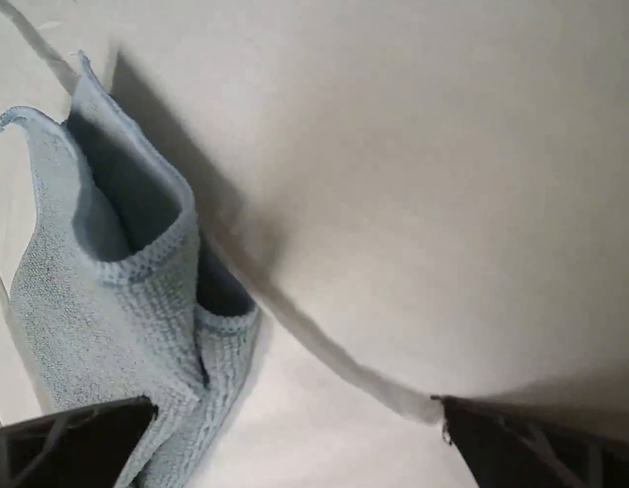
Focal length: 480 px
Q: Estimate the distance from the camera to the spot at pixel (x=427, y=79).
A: about 9.3 centimeters
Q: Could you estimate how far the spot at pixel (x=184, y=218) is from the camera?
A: about 12.9 centimeters
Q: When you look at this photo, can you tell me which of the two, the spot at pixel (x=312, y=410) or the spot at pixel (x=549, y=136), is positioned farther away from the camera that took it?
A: the spot at pixel (x=312, y=410)
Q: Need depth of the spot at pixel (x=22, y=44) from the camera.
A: about 26.7 centimeters
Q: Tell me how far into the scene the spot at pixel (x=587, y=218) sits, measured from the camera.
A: about 7.7 centimeters
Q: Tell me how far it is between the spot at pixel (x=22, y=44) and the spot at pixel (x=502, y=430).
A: about 32.0 centimeters
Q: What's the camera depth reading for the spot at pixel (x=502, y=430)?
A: about 8.1 centimeters
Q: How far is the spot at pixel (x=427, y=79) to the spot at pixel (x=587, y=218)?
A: about 3.9 centimeters
